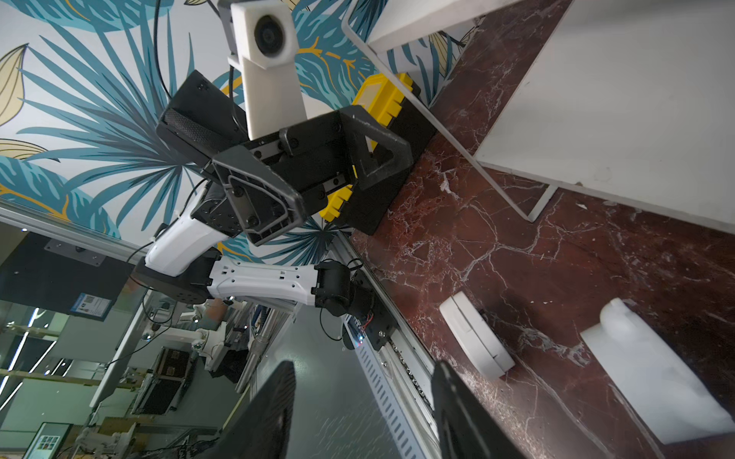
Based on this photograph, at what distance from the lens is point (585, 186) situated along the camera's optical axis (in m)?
0.20

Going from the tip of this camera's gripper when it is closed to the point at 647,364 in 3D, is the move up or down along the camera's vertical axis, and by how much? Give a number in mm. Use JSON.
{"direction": "down", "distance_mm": 46}

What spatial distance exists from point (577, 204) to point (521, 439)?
0.29 meters

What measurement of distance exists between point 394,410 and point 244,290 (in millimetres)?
330

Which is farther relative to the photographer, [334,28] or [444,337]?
[334,28]

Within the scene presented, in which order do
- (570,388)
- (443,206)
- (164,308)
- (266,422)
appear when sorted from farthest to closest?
1. (164,308)
2. (443,206)
3. (570,388)
4. (266,422)

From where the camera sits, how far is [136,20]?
50.5 cm

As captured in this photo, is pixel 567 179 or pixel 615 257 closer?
pixel 567 179

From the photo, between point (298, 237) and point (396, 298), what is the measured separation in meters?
0.40

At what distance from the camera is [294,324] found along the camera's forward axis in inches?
32.51

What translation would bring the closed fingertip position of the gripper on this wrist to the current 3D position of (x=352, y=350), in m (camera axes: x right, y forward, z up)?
(-0.020, 0.479, -0.208)

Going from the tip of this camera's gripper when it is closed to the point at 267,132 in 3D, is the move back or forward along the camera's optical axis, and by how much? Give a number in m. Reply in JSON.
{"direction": "forward", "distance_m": 0.113}

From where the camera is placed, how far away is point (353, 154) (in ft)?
0.75

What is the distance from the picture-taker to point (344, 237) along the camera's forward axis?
2.673 feet

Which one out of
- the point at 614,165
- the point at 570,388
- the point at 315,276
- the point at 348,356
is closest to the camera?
the point at 614,165

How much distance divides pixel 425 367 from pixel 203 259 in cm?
43.4

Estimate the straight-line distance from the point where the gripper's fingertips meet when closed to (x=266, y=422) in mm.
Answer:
37

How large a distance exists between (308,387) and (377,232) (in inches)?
15.76

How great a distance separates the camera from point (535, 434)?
294mm

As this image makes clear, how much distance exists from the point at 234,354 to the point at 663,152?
158.0cm

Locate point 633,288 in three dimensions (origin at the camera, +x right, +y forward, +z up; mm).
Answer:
(295, 279, -64)

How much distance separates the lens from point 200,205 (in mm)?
300

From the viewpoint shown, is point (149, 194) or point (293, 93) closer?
point (293, 93)

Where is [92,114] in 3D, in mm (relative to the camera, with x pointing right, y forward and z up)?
(-557, 533, 215)

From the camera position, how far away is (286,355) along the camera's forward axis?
2.595 feet

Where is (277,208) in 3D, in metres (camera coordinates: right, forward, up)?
(-0.059, 0.182, 0.012)

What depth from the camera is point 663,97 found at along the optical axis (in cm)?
18.9
